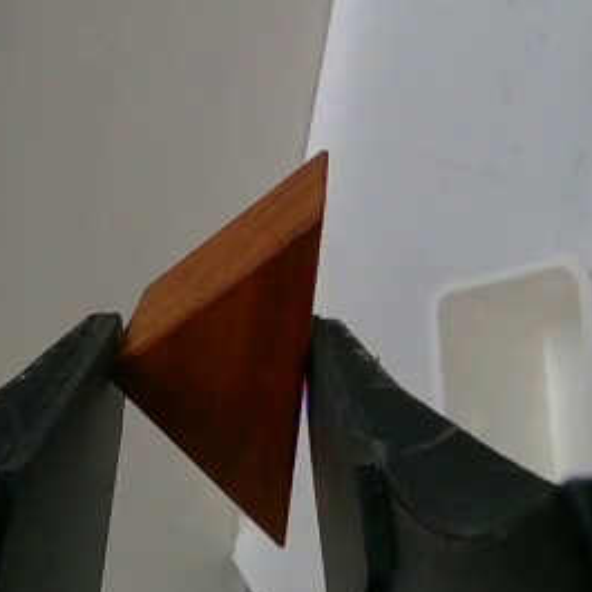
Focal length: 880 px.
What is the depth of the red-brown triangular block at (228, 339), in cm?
13.8
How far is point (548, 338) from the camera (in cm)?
39.9
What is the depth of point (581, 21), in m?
0.395
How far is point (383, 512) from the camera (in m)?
0.072
